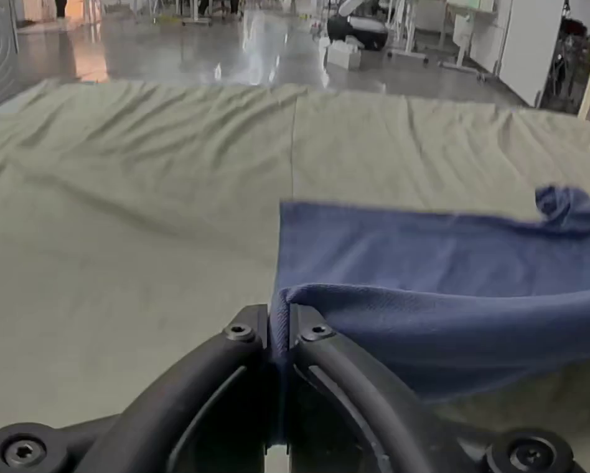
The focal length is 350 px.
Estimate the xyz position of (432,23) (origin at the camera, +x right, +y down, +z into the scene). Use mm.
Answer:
(2117, -3037, 4355)

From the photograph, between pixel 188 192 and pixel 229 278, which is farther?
pixel 188 192

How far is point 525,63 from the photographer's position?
243.9cm

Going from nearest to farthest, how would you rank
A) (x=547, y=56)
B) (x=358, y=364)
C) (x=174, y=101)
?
1. (x=358, y=364)
2. (x=174, y=101)
3. (x=547, y=56)

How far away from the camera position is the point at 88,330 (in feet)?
1.072

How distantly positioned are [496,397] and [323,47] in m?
3.898

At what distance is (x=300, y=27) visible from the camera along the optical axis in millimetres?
4416

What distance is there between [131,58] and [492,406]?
12.537 feet

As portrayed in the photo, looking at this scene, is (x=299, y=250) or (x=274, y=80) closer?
(x=299, y=250)

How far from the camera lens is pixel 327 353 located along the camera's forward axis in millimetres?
86

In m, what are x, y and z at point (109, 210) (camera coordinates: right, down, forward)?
(-0.268, -0.027, 0.470)

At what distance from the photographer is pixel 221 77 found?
261.8cm

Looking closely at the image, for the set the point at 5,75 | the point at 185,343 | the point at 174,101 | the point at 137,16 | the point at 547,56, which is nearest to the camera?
the point at 185,343

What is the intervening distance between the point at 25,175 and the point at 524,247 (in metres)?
0.835

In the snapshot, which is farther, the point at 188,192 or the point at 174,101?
the point at 174,101

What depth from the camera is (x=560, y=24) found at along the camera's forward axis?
1845 mm

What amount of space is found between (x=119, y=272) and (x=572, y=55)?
4997 mm

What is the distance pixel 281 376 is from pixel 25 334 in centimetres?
35.2

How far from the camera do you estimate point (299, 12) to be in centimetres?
530.8

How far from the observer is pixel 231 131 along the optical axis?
0.696 metres

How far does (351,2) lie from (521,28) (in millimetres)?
1888

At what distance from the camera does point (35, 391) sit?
262 mm

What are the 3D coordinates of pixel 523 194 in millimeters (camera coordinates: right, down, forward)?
(437, -57, 590)
